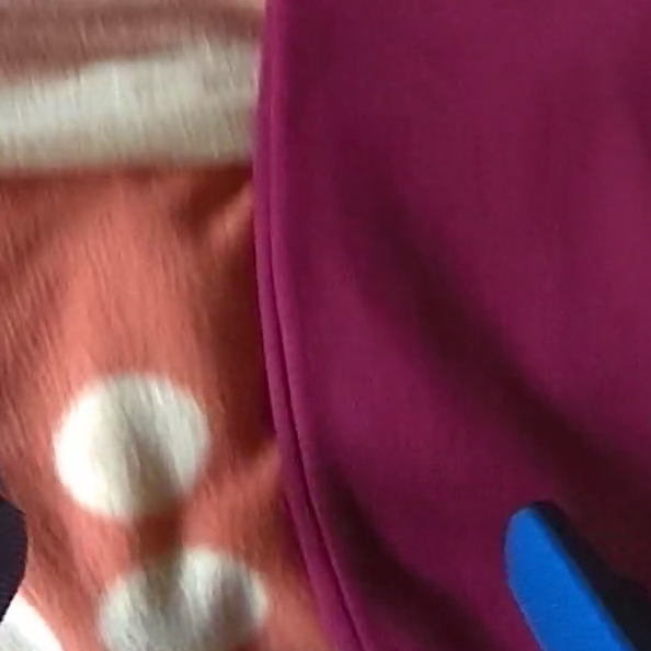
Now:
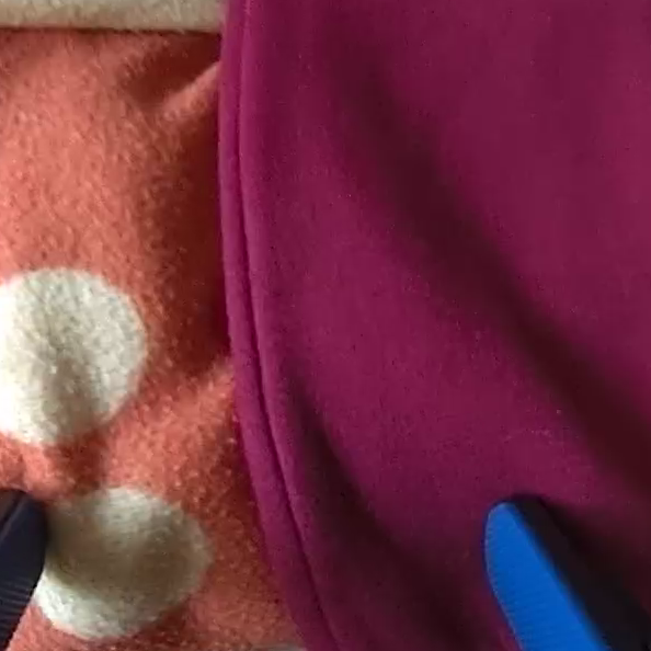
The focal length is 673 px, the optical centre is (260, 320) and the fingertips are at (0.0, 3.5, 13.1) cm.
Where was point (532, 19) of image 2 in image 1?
[523, 110]
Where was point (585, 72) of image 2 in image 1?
[572, 158]
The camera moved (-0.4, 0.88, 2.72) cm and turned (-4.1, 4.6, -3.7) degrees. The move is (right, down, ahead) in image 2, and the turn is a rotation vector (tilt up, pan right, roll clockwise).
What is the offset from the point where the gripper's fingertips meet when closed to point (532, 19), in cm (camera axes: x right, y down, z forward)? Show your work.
Match in image 1: (523, 110)
Lens distortion: too large to triangulate
Depth ≈ 14.1 cm
Right of the camera ≈ 6.6 cm
Down from the camera ≈ -7.3 cm
Offset = (right, down, depth) − fingertips = (6.6, -7.3, 14.1) − (0.0, 3.5, 13.1) = (6.6, -10.8, 1.0) cm
Between the fingers? no
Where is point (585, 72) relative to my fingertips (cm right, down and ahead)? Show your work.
Match in image 1: (572, 158)
Lens distortion: too large to triangulate
Depth ≈ 13.8 cm
Right of the camera ≈ 7.7 cm
Down from the camera ≈ -5.9 cm
Offset = (right, down, depth) − fingertips = (7.7, -5.9, 13.8) − (0.0, 3.5, 13.1) = (7.7, -9.4, 0.7) cm
Between the fingers? no
